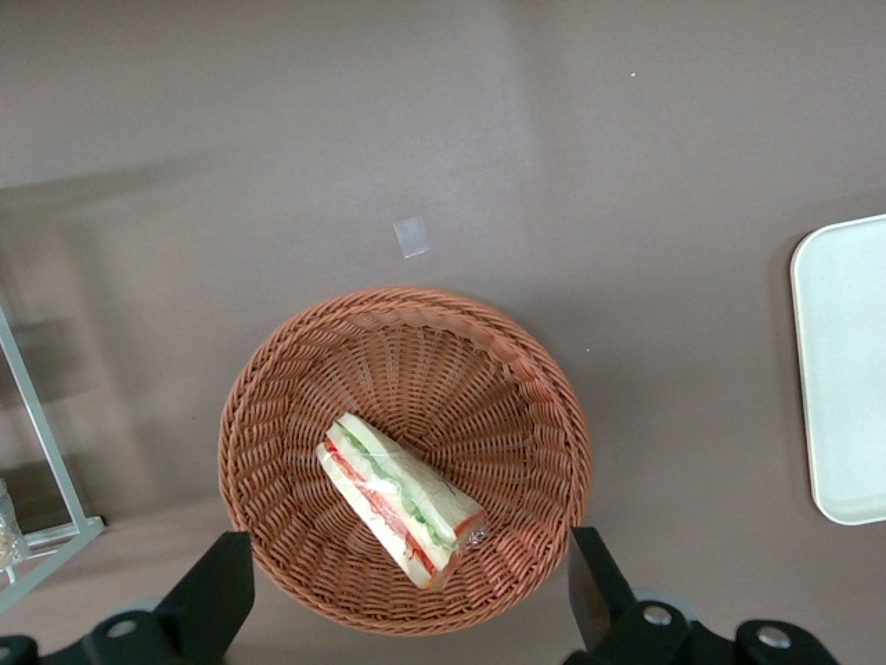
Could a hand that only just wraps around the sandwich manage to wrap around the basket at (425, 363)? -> no
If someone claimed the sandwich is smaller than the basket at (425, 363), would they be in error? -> no
